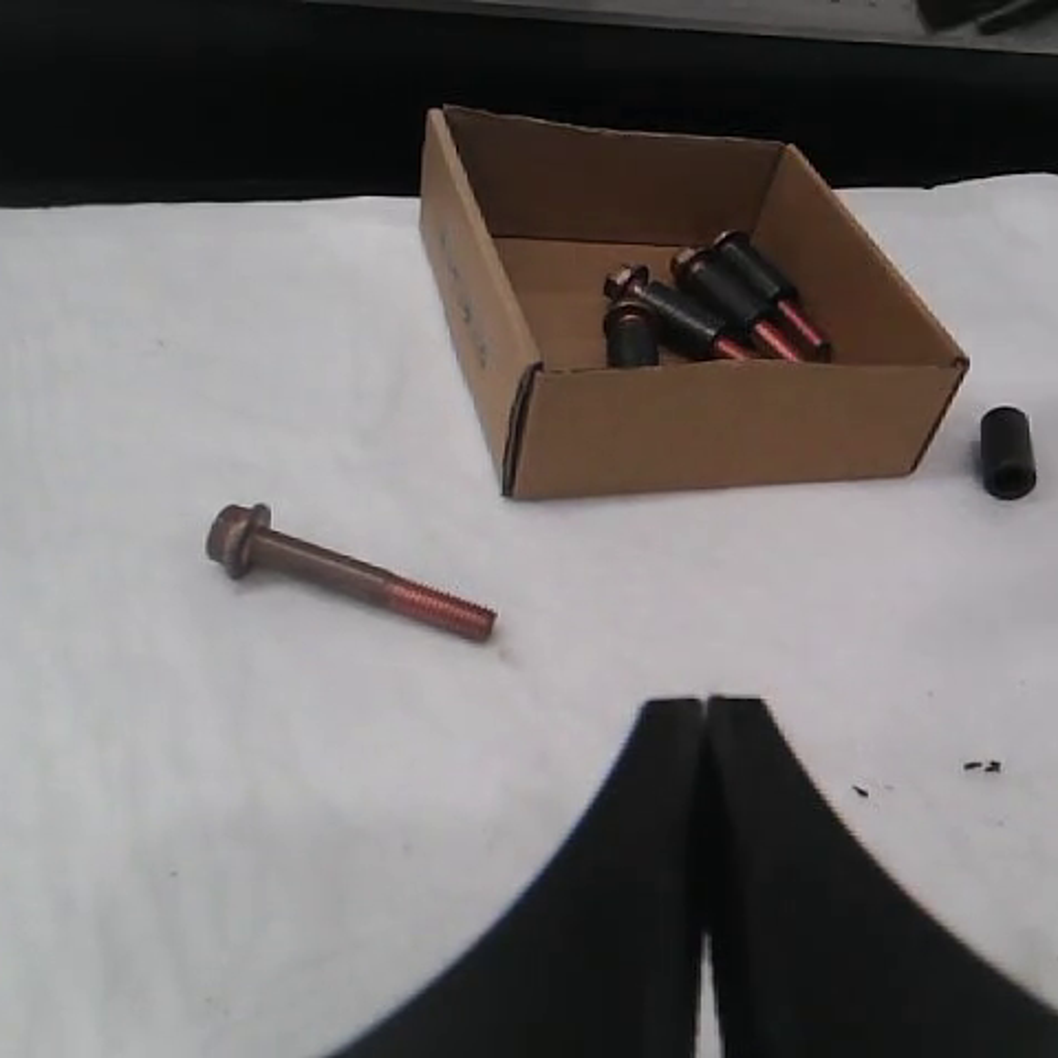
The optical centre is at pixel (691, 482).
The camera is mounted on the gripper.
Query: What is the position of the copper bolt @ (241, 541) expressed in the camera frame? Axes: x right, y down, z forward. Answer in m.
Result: -0.114, 0.015, 0.277
